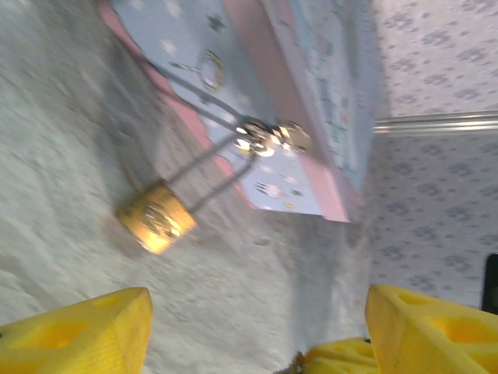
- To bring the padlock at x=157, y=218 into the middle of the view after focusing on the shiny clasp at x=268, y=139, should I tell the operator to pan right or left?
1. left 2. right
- 1. left
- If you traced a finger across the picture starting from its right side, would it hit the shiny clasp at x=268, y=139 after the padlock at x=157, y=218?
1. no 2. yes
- 1. no
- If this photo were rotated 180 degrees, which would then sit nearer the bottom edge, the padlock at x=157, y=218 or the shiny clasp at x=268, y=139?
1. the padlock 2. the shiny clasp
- 2. the shiny clasp
